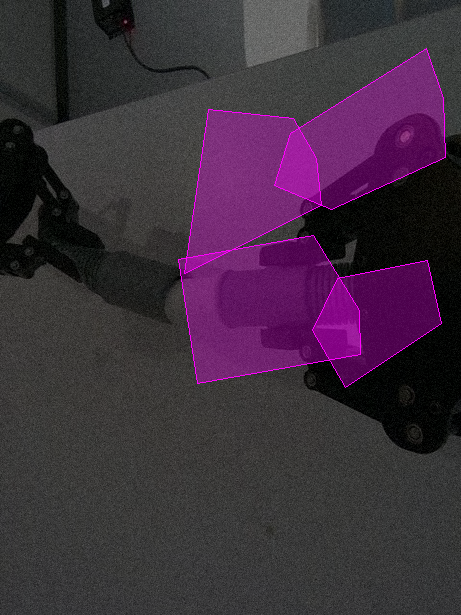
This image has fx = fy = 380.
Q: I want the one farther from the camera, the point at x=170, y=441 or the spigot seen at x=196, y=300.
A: the point at x=170, y=441
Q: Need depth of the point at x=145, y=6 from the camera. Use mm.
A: 1331 millimeters
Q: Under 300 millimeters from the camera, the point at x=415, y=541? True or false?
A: true
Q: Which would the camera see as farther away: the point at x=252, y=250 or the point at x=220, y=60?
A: the point at x=220, y=60
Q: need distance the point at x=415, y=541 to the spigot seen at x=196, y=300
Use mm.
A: 198 millimeters
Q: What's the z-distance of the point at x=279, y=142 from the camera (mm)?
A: 264 millimeters
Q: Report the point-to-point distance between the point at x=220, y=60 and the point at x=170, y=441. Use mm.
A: 1299 millimeters
